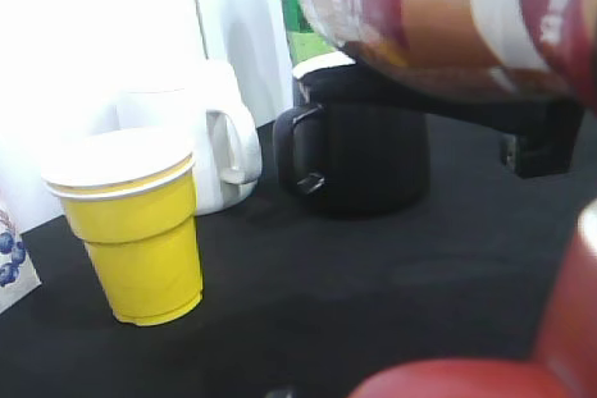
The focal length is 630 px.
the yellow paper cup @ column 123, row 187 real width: 5.7 cm
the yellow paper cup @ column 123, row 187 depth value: 27.7 cm
